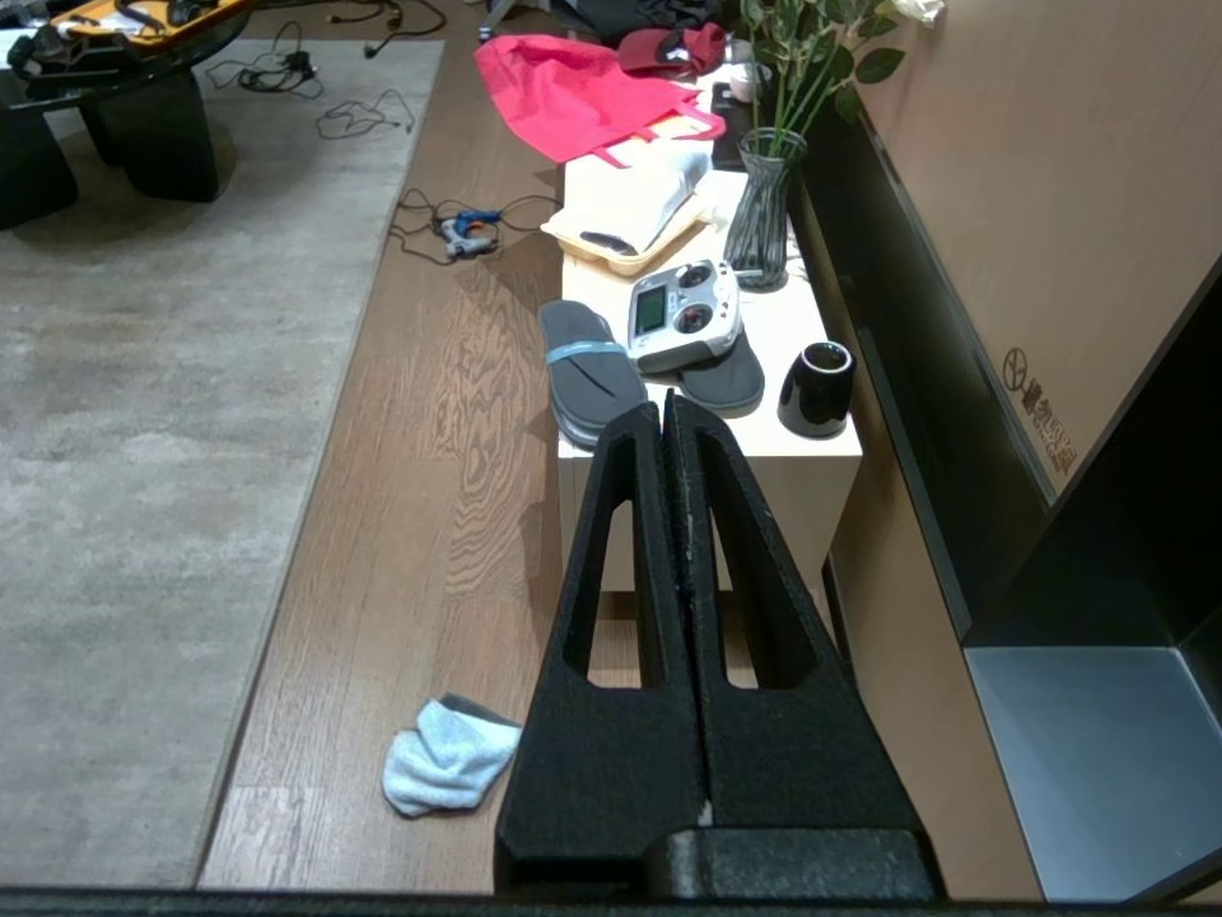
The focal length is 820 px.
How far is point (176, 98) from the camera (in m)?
1.937
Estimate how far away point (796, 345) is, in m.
1.159
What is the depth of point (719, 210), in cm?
138.9
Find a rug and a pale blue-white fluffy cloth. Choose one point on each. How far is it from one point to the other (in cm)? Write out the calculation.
Rug: pixel (60, 377), depth ≈ 167.9 cm
Pale blue-white fluffy cloth: pixel (449, 753), depth ≈ 110.7 cm
Difference in the image plane ≈ 105.7 cm
Depth difference = 167.9 − 110.7 = 57.2 cm
Total distance = √(difference in the image plane² + depth difference²) = √(105.7² + 57.2²) = 120.2 cm
